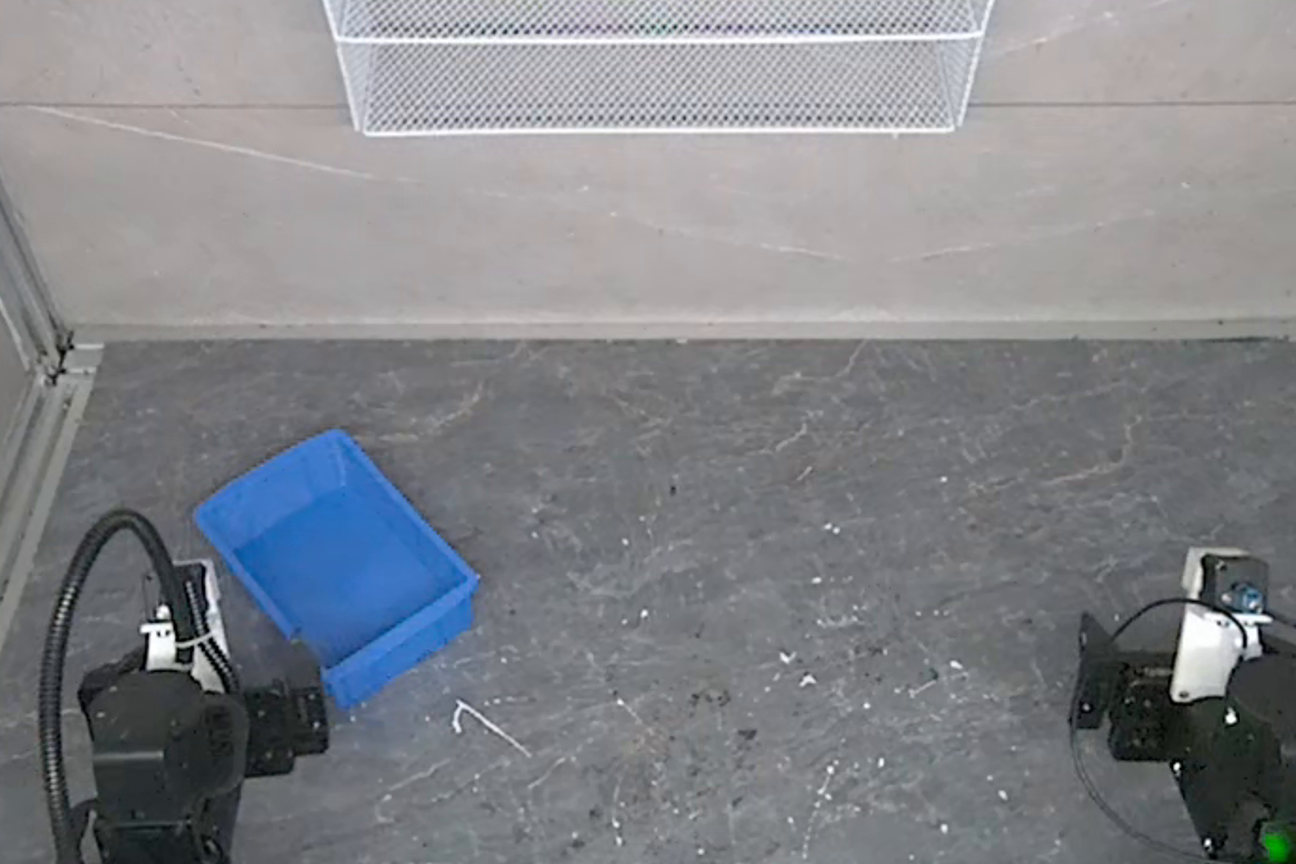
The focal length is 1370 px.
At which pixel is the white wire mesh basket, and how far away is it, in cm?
(899, 32), 90.1 cm
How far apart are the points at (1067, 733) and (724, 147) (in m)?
0.527
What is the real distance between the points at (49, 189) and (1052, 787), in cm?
92.9
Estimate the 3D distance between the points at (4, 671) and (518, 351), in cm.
49.1
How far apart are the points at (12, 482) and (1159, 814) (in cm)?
96.2
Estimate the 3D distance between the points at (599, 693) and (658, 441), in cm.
25.0
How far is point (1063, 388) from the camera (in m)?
1.199
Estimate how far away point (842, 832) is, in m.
0.935
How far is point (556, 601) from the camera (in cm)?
105.6
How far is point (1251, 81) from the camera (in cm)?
107.8
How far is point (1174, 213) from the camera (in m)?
1.186
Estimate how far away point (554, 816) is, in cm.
93.7
